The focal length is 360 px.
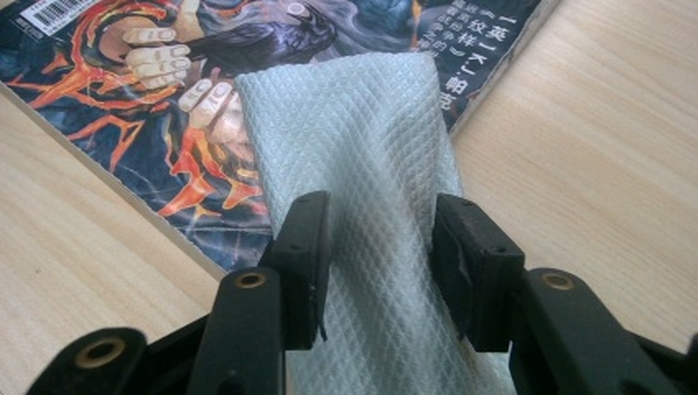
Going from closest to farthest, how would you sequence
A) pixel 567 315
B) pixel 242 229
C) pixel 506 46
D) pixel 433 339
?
pixel 567 315 < pixel 433 339 < pixel 242 229 < pixel 506 46

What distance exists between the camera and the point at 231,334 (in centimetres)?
5.3

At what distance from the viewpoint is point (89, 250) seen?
12.2cm

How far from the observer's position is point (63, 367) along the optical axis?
0.049 meters

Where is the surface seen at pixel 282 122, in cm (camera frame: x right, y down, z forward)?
(-2.0, -2.2, 10.6)

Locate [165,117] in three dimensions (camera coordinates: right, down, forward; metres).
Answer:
(-0.070, -0.030, 0.136)

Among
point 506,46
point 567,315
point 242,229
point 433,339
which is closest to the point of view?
point 567,315

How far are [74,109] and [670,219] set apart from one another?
0.237 m

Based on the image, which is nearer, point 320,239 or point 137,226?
point 320,239

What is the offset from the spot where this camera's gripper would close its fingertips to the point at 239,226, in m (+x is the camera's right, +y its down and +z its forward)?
(-0.047, 0.004, 0.012)

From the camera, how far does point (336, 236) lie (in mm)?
95

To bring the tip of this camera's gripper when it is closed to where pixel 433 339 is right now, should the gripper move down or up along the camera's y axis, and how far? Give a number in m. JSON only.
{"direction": "down", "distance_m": 0.027}

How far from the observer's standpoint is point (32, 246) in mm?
121

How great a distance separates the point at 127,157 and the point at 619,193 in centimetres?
19.1

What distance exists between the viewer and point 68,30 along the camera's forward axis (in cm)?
15.0

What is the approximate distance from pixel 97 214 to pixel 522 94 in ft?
0.581

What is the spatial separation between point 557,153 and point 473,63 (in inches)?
2.03

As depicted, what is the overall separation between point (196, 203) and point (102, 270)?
0.122ft

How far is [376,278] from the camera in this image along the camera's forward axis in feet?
0.282

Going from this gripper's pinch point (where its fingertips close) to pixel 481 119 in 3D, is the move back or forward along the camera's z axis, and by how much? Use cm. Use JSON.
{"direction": "forward", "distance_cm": 3.9}

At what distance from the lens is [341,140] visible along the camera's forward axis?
0.326ft

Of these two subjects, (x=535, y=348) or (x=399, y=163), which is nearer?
(x=535, y=348)

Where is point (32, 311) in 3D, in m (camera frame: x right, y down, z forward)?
(-0.101, 0.037, 0.114)

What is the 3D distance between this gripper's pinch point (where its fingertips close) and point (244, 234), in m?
0.046

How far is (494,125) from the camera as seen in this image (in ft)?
0.494

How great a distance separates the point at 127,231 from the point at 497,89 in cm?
15.9

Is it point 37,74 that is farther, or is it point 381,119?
point 37,74
